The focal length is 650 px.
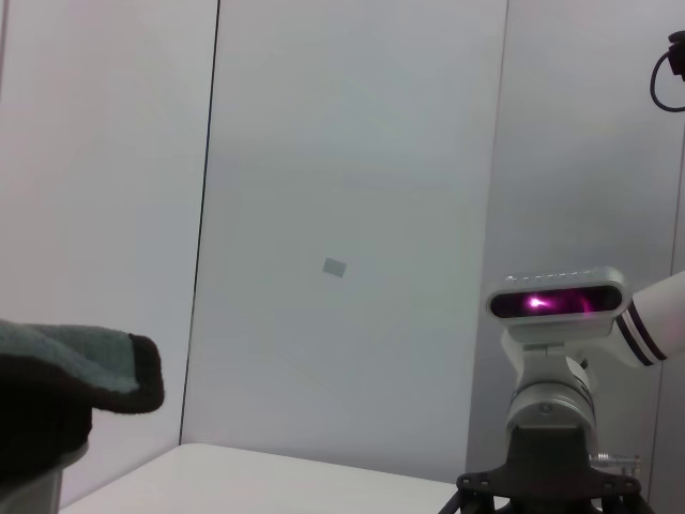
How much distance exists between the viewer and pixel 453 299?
0.83m

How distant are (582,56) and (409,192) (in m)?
0.64

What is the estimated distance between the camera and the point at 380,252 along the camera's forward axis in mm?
829

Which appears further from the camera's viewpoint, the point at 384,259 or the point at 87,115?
the point at 384,259

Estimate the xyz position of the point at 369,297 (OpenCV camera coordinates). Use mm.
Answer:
(44, 48, 834)

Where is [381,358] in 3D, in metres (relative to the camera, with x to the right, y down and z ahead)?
(0.059, 0.127, 0.837)

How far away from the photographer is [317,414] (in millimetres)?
847

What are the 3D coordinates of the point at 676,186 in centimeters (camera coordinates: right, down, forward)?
(63.9, -13.7, 123.3)

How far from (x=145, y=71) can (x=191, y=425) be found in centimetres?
44.9

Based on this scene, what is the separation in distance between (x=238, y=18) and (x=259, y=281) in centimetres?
33.0

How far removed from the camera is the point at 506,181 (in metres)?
1.26

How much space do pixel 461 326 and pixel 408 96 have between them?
0.971 ft

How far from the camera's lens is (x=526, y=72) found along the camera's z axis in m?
1.25

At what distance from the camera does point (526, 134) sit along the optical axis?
1.25 meters

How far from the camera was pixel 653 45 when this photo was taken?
1.24 metres

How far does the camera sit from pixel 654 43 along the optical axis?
1.24 m

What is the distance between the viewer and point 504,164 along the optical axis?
1.26 meters

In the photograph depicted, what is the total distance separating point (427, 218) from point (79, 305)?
0.42 m

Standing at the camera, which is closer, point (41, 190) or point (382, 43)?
point (41, 190)

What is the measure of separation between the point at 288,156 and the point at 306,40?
5.73 inches
